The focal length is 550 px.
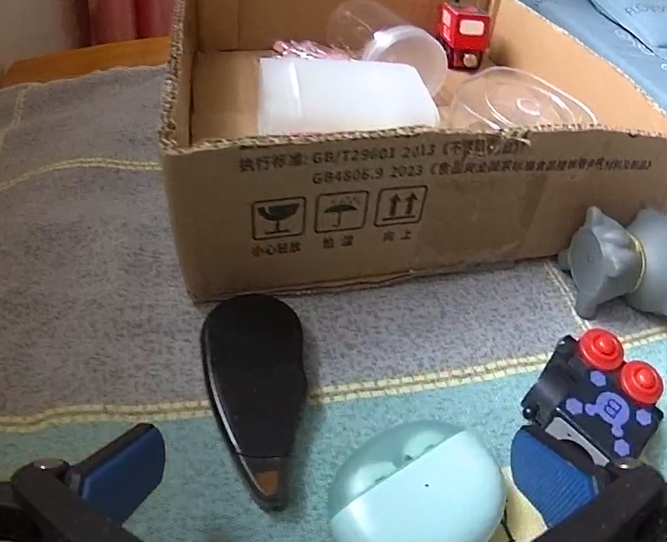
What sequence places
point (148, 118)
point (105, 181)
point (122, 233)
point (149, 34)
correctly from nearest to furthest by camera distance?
point (122, 233) < point (105, 181) < point (148, 118) < point (149, 34)

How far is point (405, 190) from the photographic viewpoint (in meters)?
0.210

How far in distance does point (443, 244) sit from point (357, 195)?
0.052 metres

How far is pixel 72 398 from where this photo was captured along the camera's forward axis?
0.190 meters

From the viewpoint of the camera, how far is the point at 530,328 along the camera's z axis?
0.235 metres

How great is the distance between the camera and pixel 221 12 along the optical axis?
14.45 inches

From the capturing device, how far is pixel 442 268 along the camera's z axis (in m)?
0.249

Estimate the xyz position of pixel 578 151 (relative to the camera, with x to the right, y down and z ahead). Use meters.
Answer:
(0.105, -0.052, 0.214)

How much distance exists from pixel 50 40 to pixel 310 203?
53.4cm

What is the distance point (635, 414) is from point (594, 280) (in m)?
0.075

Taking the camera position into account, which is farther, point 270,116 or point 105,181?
point 105,181

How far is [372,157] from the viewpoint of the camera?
19.5cm

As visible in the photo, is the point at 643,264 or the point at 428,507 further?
the point at 643,264

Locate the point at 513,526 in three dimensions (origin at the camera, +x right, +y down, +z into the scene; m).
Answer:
(0.064, 0.089, 0.170)

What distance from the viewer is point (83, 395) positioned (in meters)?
0.191

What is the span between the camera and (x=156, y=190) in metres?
0.274

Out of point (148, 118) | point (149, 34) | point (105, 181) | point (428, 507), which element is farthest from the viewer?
point (149, 34)

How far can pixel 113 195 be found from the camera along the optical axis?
26.9 centimetres

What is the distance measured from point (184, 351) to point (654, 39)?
119.1 cm

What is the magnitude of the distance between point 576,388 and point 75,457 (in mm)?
183

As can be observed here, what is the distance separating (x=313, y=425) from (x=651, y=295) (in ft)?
0.546

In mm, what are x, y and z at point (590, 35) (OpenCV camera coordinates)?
(510, -478, 935)
